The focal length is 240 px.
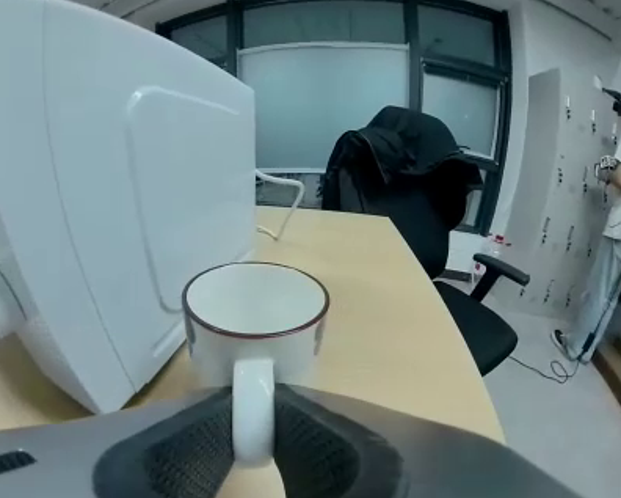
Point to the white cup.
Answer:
[254,314]

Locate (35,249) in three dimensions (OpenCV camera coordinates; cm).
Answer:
(-12.1, -0.3, 6.3)

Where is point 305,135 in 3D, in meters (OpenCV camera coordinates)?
(-0.026, -1.136, 2.326)

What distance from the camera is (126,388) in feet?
0.399

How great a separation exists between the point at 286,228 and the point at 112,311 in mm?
488

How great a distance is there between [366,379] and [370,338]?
0.058 m

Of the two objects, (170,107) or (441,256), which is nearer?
(170,107)

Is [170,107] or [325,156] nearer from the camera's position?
[170,107]

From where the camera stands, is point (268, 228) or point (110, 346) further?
point (268, 228)

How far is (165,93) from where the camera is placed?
0.441ft

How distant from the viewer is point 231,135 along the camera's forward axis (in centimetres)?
24.2

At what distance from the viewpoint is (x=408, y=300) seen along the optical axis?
1.071ft

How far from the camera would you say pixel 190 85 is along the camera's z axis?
159 millimetres

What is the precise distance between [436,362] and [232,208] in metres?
0.281

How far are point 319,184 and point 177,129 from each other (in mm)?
2437

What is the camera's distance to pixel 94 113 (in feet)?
0.277

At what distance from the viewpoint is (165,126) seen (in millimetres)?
142

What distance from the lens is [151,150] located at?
0.436 feet
